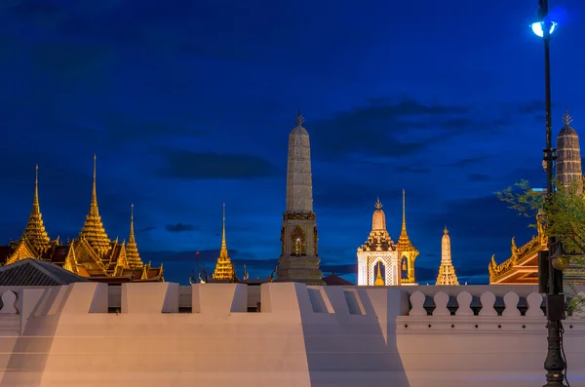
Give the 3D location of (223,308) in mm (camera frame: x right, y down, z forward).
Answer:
(-1419, 2376, 20031)

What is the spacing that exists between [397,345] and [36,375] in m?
7.64

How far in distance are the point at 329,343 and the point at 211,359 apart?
2.45m

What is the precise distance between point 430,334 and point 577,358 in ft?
10.5

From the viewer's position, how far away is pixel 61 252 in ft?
259

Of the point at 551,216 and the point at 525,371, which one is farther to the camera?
the point at 525,371

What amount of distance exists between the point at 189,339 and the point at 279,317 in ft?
6.28

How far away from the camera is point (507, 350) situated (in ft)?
68.1

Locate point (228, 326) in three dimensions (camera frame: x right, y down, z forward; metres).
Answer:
(-1.31, 2.73, 19.97)

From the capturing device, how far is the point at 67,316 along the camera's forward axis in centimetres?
2023

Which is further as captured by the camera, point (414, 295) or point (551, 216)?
point (414, 295)

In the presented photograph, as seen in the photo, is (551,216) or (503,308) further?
(503,308)

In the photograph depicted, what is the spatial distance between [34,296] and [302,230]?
844 inches

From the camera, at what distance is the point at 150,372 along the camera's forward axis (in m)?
20.0

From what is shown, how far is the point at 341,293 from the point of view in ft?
67.4

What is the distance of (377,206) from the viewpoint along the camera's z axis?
70438mm

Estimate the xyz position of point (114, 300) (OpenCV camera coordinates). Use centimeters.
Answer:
(-381, 229, 2075)

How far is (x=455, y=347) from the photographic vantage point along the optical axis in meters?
20.8

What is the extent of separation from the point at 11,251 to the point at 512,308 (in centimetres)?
6345

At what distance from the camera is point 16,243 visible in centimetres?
7806

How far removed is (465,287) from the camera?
69.6 feet
